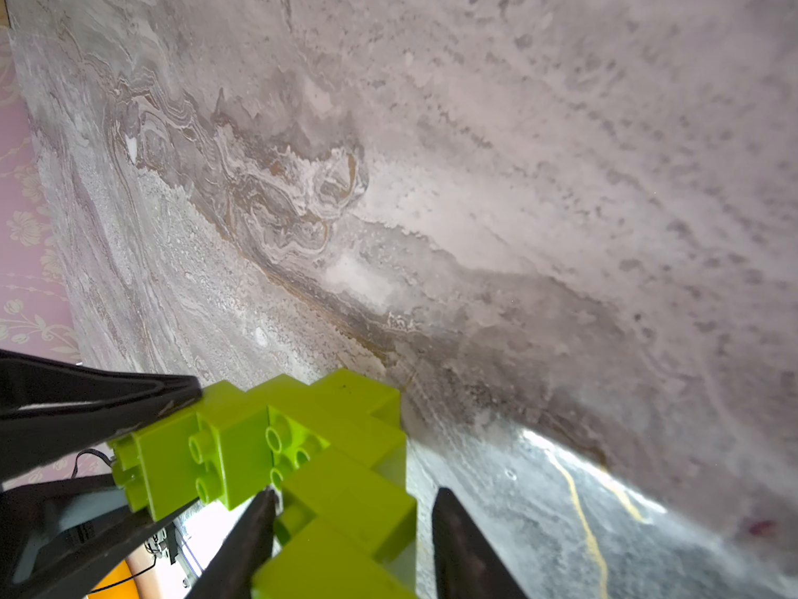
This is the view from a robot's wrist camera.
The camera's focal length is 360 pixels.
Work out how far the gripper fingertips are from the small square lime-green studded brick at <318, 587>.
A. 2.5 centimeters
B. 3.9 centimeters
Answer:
A.
